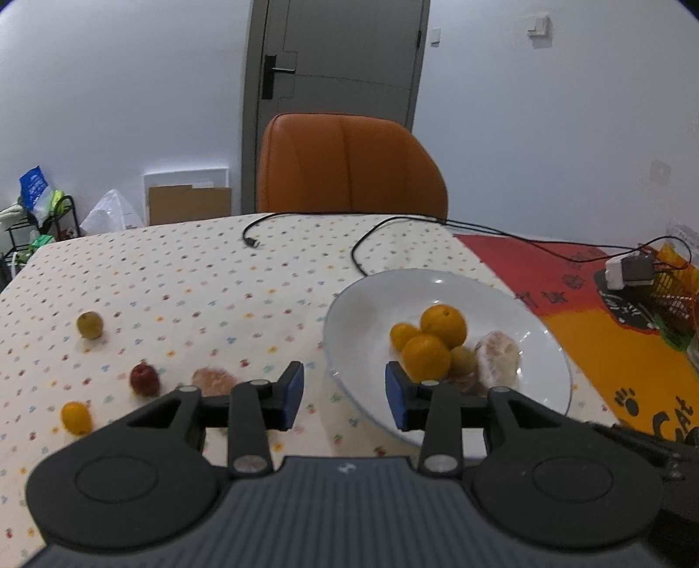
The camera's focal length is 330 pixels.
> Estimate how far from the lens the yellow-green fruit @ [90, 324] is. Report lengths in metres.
Looks like 0.228 m.
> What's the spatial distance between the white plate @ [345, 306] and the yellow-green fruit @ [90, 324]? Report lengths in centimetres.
It comes to 23.7 cm.
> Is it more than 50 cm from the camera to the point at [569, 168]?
yes
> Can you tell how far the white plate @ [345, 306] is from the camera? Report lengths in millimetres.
I'd say 268 mm.
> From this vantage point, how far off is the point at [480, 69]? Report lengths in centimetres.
The point at [480, 69] sits about 100.7 cm away.
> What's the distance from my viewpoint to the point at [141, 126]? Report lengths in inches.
Roughly 48.0 in from the viewpoint.
